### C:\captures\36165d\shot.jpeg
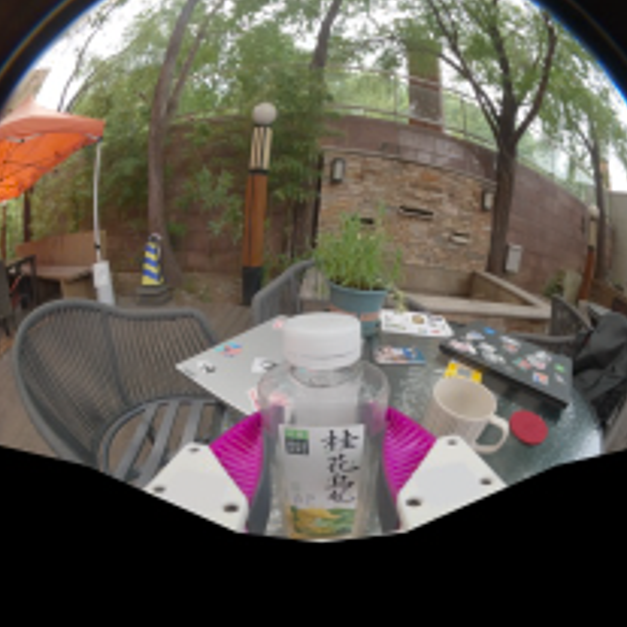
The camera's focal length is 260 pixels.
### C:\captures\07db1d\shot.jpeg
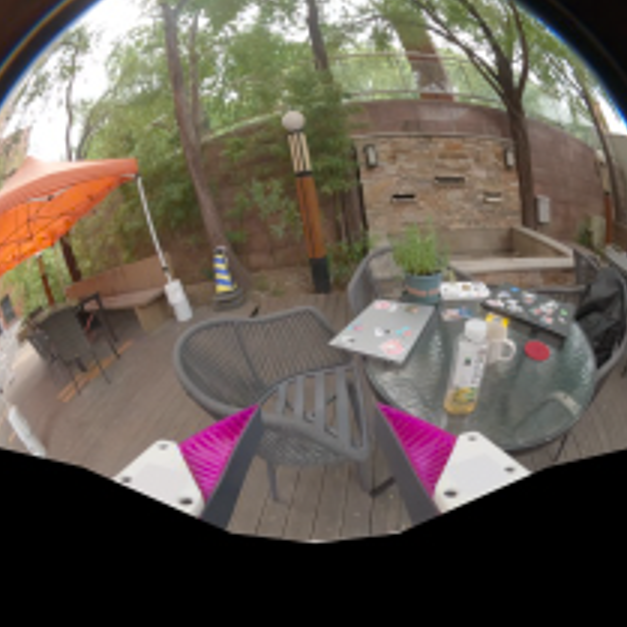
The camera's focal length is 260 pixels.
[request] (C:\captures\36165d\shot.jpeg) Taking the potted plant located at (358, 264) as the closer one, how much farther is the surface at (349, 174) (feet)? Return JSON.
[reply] {"result_ft": 7.9}
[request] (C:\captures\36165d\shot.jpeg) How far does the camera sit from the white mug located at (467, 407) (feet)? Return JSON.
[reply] {"result_ft": 1.0}
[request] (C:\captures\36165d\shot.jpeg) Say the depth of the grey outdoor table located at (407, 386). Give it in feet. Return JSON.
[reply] {"result_ft": 1.5}
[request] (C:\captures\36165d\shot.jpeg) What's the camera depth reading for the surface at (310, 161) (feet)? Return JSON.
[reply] {"result_ft": 8.7}
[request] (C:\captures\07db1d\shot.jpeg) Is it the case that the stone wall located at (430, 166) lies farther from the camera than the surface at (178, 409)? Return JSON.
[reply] {"result": true}
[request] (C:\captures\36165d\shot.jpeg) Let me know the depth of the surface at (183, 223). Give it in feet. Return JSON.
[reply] {"result_ft": 9.4}
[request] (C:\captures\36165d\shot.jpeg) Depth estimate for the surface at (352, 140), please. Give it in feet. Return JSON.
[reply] {"result_ft": 9.4}
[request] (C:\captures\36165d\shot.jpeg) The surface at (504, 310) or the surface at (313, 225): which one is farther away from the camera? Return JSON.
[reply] {"result": "surface at (313, 225)"}
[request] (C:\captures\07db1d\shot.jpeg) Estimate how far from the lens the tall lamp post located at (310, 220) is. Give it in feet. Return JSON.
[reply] {"result_ft": 8.4}
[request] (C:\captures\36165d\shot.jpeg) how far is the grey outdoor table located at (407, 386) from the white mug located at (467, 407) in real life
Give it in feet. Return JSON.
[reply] {"result_ft": 0.5}
